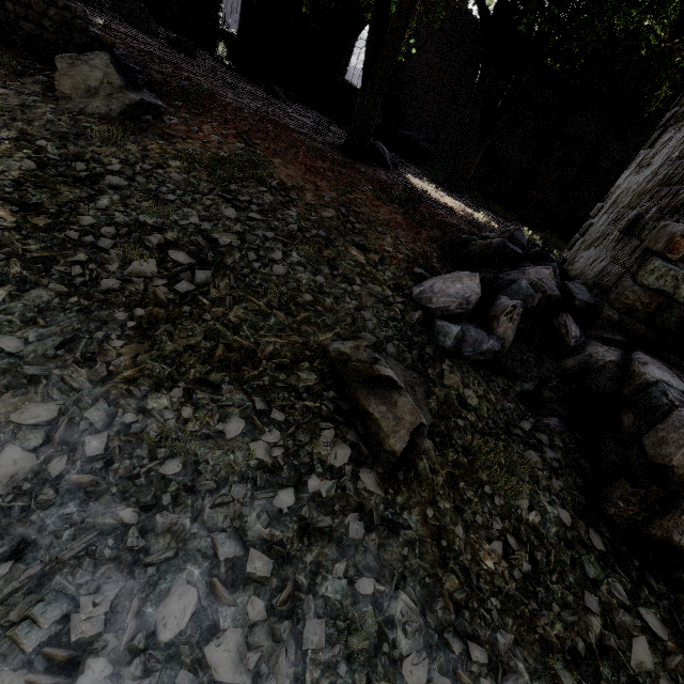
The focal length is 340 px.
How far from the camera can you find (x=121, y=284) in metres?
3.32

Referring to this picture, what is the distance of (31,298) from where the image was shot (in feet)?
9.59

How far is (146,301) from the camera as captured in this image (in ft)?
10.7

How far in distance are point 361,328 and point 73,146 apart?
14.8 ft

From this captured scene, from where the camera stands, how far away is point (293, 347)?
3525 mm

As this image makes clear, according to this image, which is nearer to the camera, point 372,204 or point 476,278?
point 476,278

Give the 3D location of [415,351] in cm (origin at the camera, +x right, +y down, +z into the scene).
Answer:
(87, 11, 405)

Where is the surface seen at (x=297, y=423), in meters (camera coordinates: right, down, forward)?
(-0.39, 0.71, 2.99)

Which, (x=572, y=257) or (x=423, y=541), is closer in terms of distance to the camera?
(x=423, y=541)

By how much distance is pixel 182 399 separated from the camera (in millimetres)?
2781

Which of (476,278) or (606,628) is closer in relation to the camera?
(606,628)

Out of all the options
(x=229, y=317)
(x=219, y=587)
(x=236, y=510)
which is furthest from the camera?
(x=229, y=317)

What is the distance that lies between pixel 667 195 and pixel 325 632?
7104mm

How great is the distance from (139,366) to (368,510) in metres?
2.21

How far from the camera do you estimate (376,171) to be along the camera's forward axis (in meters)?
7.83

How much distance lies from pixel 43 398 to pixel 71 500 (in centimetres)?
81

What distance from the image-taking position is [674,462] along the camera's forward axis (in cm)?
291

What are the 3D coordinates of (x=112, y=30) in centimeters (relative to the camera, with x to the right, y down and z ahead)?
(-546, -742, 815)

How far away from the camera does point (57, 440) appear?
2.26m

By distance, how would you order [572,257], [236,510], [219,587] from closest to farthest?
[219,587] < [236,510] < [572,257]

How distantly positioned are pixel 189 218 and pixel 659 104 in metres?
18.4

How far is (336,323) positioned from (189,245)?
6.38 feet

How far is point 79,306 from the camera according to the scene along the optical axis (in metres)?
3.03
